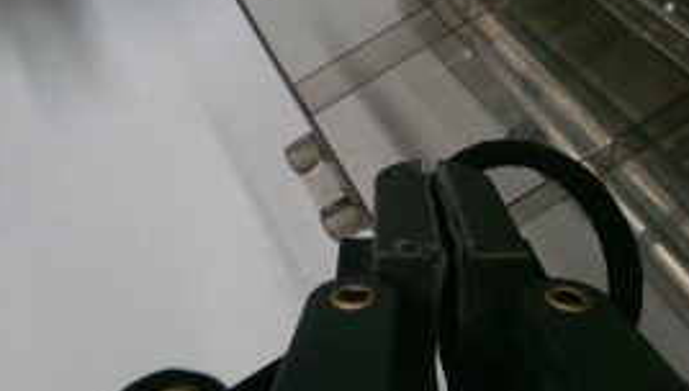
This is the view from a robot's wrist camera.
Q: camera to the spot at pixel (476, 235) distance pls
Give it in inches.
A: 3 inches
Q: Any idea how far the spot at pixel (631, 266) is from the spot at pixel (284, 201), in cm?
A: 19 centimeters
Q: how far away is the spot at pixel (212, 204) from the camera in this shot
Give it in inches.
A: 11 inches
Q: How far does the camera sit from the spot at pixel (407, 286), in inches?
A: 3 inches
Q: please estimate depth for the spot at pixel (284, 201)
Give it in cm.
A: 26 centimeters
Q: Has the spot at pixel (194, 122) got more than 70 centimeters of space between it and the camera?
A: no
